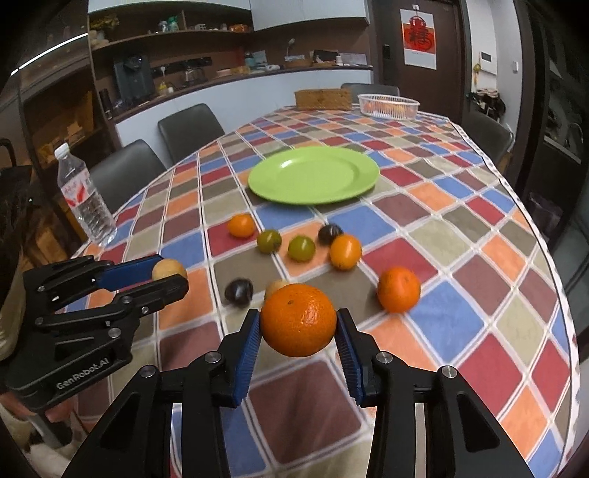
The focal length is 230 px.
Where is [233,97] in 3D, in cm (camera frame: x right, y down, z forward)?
(-45.7, -109.2, 127.4)

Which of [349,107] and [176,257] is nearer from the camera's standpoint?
[176,257]

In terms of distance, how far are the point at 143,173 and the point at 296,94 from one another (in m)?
0.75

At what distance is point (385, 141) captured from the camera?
1.646 ft

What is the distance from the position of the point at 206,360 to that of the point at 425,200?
0.34 metres

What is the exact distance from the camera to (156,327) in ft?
0.64

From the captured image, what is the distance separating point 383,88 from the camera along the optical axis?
3.255 ft

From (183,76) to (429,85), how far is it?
2.22m

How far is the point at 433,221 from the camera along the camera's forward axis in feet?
0.87

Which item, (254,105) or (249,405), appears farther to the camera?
(254,105)

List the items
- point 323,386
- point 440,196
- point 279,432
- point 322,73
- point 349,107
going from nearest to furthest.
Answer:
point 279,432, point 323,386, point 440,196, point 349,107, point 322,73

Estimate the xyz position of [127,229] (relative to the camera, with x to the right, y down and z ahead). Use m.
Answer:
(-0.328, -0.045, 0.346)

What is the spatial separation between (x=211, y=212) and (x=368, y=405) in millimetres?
339

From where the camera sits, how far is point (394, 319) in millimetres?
180

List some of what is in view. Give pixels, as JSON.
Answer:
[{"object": "water bottle", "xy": [85, 195]}]

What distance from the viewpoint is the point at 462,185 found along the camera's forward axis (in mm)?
328

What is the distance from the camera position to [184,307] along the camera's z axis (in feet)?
0.70

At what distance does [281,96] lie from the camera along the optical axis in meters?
1.74
